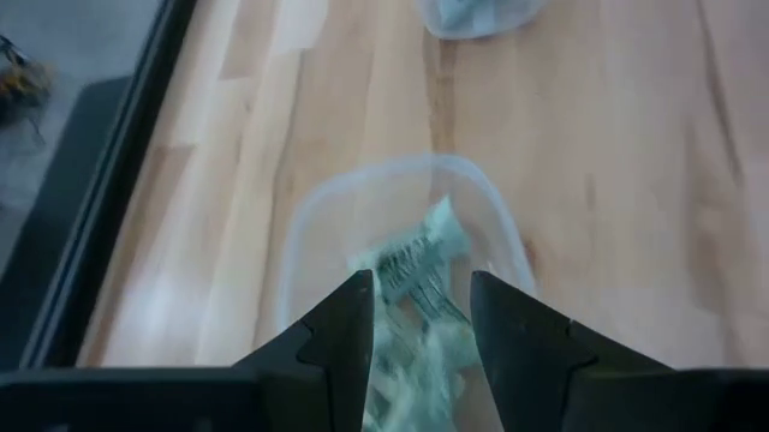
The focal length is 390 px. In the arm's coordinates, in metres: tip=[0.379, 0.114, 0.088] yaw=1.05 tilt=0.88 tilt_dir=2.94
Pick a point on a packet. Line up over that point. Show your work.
Packet: pixel (413, 255)
Spot straight below the gripper: (466, 330)
Error right in the image ≈ -0.019 m
Error up in the image ≈ 0.033 m
Image right, in the arm's axes = (cos(yaw), sin(yaw)) = (cos(1.05), sin(1.05)) = (0.498, 0.867)
Image up, in the arm's axes = (-sin(yaw), cos(yaw)) = (-0.867, 0.498)
Move = error right × image right + error up × image up = -0.019 × (0.498, 0.867) + 0.033 × (-0.867, 0.498) = (-0.038, 0.000) m
Target = tip + move = (0.379, 0.114) + (-0.038, 0.000) = (0.341, 0.114) m
Distance to move = √((-0.038)² + 0.000²) = 0.038 m
Already lined up (within 0.02 m)? 0.038 ≥ 0.02, so no
